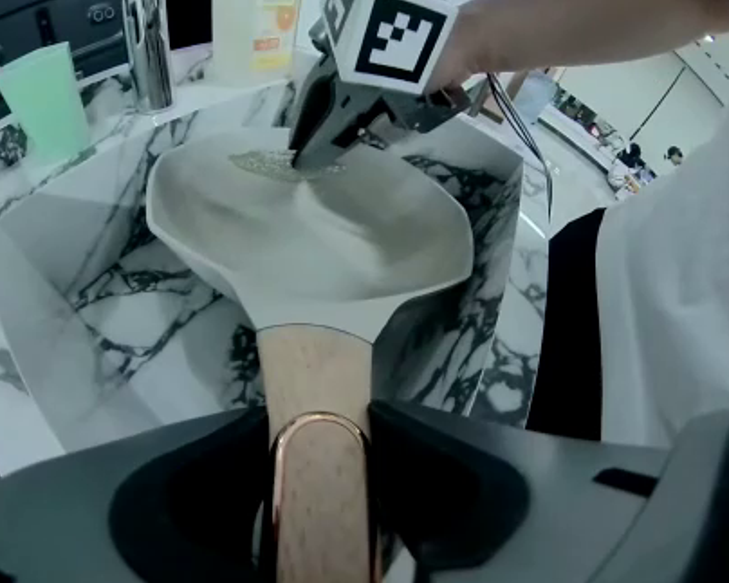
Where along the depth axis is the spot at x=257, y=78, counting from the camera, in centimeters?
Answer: It's about 26.8 cm away.
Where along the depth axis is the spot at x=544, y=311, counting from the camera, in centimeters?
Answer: It's about 15.1 cm away.
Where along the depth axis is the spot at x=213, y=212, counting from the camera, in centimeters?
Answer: It's about 27.0 cm away.
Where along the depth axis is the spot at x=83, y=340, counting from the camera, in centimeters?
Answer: It's about 18.4 cm away.
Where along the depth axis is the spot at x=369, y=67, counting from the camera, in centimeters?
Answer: It's about 14.6 cm away.
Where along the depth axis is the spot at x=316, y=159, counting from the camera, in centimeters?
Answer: It's about 24.4 cm away.
